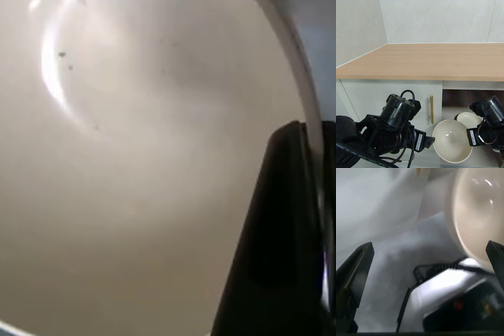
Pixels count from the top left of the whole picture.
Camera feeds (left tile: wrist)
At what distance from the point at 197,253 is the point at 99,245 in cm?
4.1

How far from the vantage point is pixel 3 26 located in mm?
190

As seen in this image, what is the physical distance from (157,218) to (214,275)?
0.035 metres

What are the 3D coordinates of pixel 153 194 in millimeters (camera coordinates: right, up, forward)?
(-4, -10, 195)

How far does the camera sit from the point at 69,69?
7.71 inches

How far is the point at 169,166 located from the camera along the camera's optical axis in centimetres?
19.1

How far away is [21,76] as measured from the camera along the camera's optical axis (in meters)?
0.198

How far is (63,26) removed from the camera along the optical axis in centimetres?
18.9

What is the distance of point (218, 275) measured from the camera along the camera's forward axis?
0.553 ft

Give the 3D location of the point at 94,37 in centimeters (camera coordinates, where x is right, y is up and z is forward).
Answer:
(-2.5, 4.7, 18.6)

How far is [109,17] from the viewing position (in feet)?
0.591

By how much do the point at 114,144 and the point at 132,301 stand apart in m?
0.059

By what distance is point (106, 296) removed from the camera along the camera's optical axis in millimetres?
188

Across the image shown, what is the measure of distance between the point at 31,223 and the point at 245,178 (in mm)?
84
